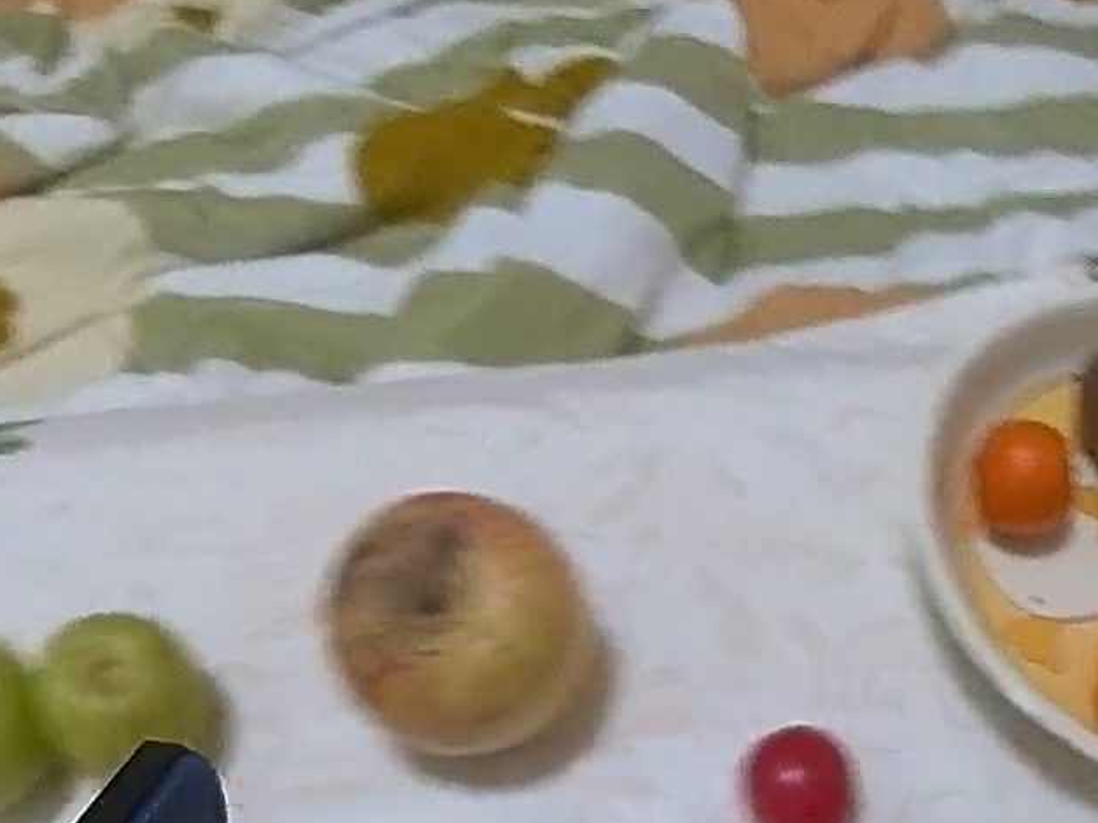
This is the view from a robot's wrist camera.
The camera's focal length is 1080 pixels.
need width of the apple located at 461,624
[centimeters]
I'd put it at 6.8 cm.
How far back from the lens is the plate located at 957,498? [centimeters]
34.3 cm, roughly.
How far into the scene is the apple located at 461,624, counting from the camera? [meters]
About 0.266 m from the camera.
